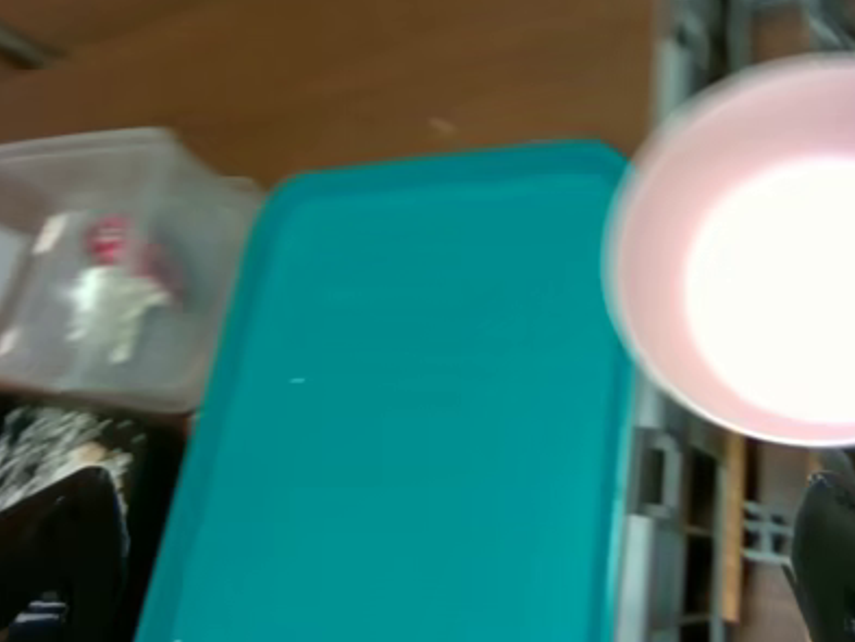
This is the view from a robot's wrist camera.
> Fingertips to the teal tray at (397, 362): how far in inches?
roughly 13.4 inches
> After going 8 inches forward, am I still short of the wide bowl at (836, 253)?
no
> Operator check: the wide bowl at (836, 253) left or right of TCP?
right
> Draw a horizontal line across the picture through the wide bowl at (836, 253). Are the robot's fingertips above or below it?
below
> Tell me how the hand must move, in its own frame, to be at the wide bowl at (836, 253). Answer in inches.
4.8 inches to the right, 0.9 inches down and 5.2 inches forward
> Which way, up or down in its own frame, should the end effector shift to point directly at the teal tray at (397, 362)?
down
